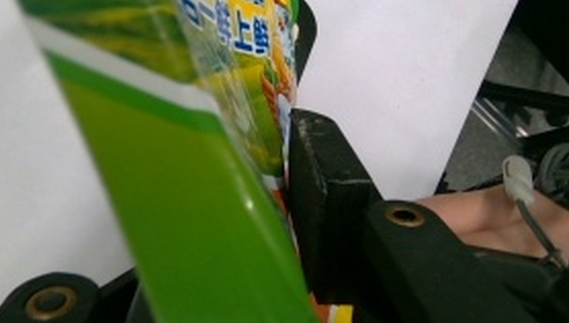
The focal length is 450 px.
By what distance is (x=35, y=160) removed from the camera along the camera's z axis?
209 millimetres

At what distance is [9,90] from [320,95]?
0.191 m

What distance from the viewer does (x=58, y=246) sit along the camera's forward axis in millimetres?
207

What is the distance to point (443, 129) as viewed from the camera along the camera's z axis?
36.0 cm

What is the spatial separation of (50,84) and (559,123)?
5.311ft

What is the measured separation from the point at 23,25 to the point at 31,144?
0.065 meters

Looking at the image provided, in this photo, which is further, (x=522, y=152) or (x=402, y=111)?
(x=522, y=152)

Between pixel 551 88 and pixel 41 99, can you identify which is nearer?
pixel 41 99

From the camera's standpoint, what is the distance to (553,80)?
1567mm

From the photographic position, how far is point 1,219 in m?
0.196

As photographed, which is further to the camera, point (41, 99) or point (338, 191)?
point (41, 99)

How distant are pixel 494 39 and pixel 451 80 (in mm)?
79

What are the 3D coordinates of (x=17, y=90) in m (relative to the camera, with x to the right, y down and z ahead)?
(-0.136, -0.036, 0.210)

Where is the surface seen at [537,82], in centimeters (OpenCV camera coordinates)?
(82.5, -26.2, 156.0)

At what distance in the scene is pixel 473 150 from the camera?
1.381m

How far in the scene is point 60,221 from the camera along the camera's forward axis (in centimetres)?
20.9

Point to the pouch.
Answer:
[187, 101]

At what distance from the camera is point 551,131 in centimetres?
147.2
